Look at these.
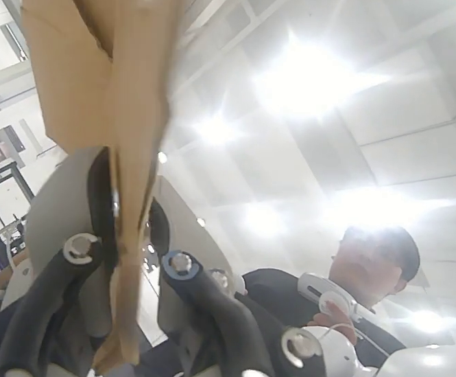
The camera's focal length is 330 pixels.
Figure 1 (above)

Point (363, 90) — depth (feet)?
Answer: 13.6
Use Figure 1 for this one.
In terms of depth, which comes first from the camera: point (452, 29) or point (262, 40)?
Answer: point (452, 29)
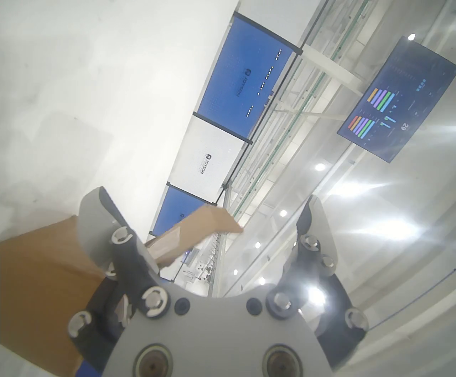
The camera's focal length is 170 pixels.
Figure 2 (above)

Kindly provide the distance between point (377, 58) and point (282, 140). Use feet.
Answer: 8.4
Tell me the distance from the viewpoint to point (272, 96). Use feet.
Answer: 8.9
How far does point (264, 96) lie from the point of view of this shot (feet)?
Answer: 8.5
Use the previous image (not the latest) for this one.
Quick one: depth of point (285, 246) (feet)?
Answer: 19.3
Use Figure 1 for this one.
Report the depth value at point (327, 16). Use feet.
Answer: 13.1
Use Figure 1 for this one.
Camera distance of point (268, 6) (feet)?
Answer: 14.4
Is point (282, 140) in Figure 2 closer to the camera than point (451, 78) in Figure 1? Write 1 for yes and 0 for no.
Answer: 0
